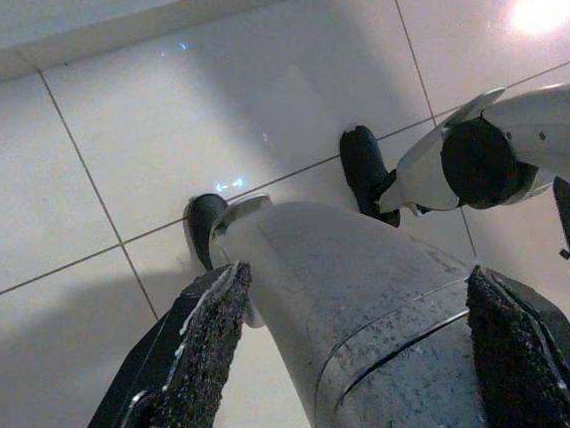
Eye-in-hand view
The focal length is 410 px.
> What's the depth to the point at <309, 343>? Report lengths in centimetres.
about 12.2 cm
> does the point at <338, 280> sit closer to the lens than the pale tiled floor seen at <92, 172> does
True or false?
true
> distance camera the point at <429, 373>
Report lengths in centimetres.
about 9.6 cm
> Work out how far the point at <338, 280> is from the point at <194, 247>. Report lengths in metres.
about 0.515 m
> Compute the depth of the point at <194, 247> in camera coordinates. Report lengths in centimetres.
about 62.2 cm
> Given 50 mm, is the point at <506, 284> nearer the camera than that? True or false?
false
